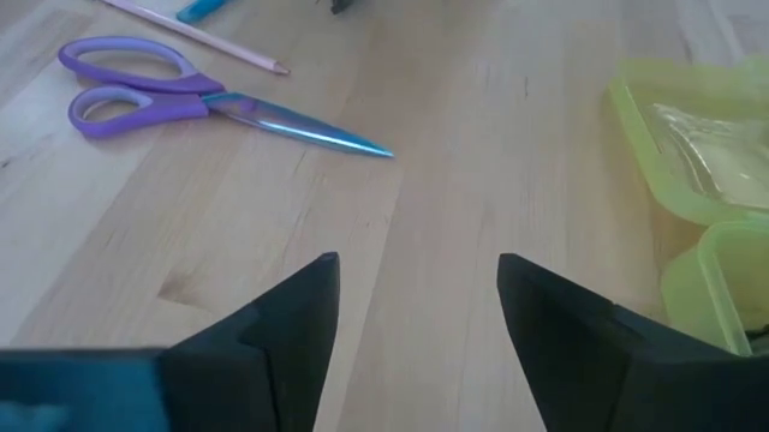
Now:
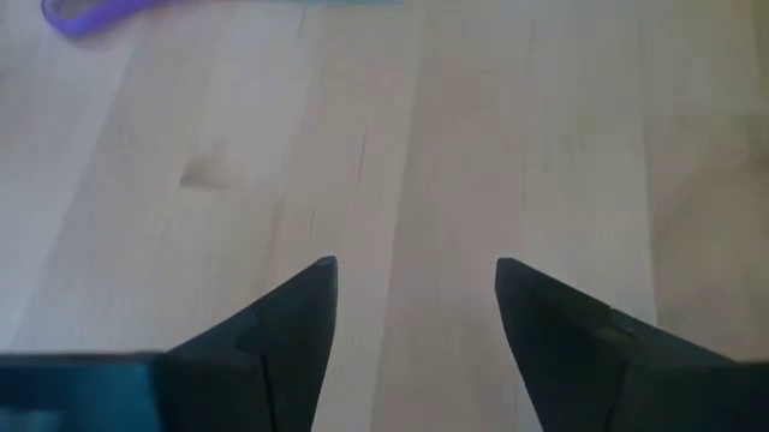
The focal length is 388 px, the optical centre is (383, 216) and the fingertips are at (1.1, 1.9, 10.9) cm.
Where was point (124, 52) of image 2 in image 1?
[135, 159]
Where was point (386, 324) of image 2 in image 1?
out of view
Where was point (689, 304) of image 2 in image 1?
out of view
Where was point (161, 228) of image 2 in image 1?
[128, 337]
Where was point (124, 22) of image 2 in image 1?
[142, 132]
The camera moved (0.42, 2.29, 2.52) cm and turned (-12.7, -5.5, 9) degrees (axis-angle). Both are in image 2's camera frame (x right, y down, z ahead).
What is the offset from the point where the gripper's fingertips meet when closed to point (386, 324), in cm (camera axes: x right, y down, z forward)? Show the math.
Same point in image 1: out of view, so can't triangulate
Depth ~ 13.5 cm
Right of the camera = (x - centre x) * depth / focal length = (386 - 383) * 13.5 / 388 = 0.1 cm
Down from the camera = (y - centre y) * depth / focal length = (324 - 216) * 13.5 / 388 = 3.8 cm
From the fingertips = (right, down, depth) - fingertips = (0.1, 3.8, 13.5) - (1.1, 1.9, 10.9) = (-1.0, 1.9, 2.6) cm
Would closing now pinch that exact spot? no
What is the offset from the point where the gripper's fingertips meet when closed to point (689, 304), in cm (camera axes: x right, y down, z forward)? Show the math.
Same point in image 1: out of view, so can't triangulate
Depth ~ 13.0 cm
Right of the camera ~ 10.4 cm
Down from the camera ~ 3.0 cm
From the fingertips = (right, down, depth) - fingertips = (10.4, 3.0, 13.0) - (1.1, 1.9, 10.9) = (9.3, 1.1, 2.1) cm
Would closing now pinch that exact spot? no
